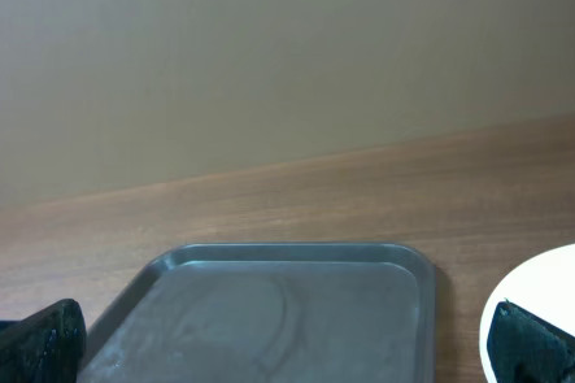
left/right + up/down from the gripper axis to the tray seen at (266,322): It's 0.018 m to the left and 0.197 m down in the gripper's frame.
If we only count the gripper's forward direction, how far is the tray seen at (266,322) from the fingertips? Still 0.196 m.
